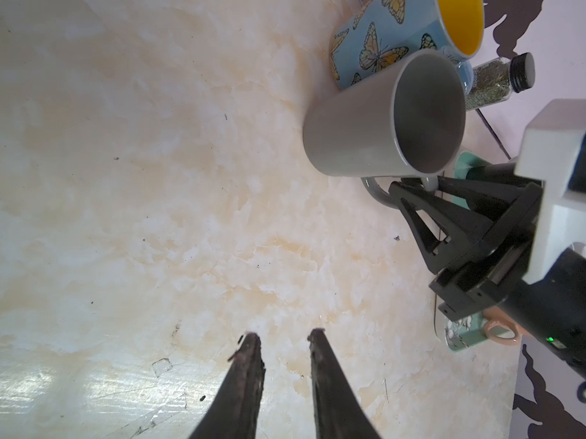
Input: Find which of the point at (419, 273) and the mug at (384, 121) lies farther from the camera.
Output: The farther one is the point at (419, 273).
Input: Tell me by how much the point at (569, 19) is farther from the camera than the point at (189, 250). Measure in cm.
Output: The gap is 16.1 cm.
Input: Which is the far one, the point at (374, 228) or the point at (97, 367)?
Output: The point at (374, 228) is the farther one.
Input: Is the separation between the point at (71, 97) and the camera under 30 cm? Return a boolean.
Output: True
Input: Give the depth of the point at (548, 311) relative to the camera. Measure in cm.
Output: It's roughly 16.1 cm from the lens.
